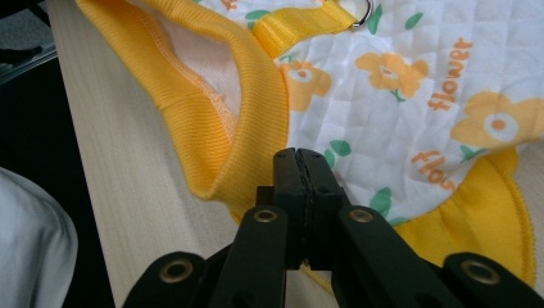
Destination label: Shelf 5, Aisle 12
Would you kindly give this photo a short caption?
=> Flower-print quilted fabric with yellow trim
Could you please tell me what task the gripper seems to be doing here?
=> Handling a small garment
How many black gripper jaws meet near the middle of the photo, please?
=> Two
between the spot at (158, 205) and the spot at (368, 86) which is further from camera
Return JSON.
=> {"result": "spot at (158, 205)"}
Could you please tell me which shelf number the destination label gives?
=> Shelf 5
